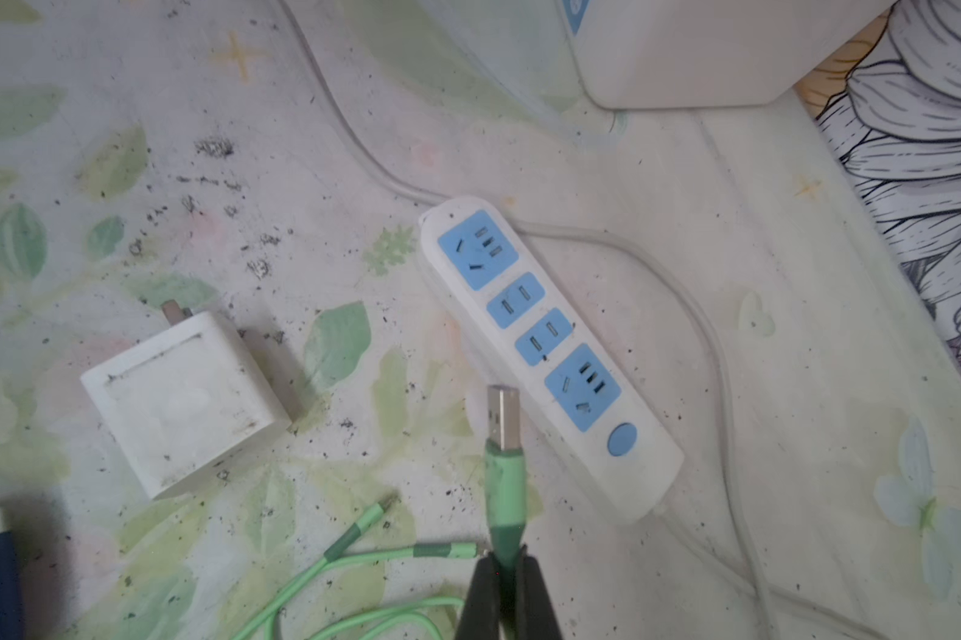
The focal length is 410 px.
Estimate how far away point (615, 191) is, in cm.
29.6
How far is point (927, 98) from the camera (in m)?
0.343
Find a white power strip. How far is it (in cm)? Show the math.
Pixel: (513, 311)
Opposite edges: (433, 208), (657, 502)
Size in the image = √((657 − 433)² + (502 − 208)²) = 370 px
Actual size ≈ 19.5 cm
Distance from the camera = focal length × actual size / size in the image = 410 × 19.5 / 370 = 21.6 cm
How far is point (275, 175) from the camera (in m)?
0.233
